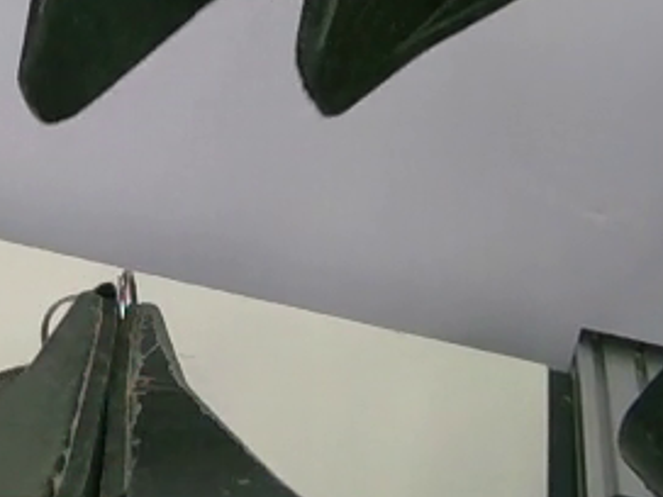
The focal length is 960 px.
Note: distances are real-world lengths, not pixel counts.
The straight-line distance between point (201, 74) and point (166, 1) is 55.8 cm.
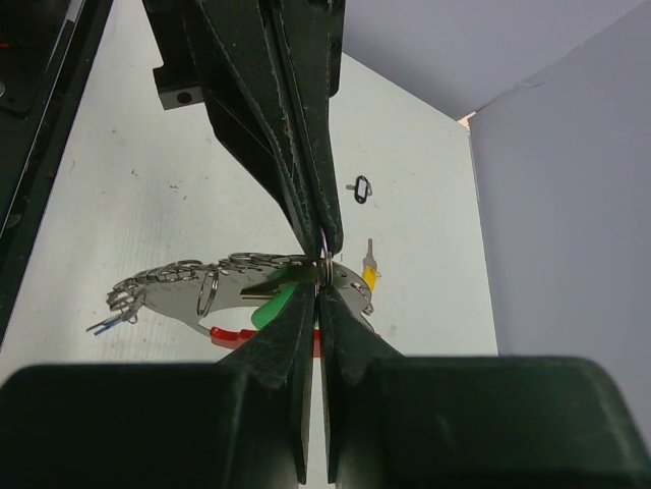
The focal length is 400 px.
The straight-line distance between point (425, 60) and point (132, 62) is 55.0 cm.
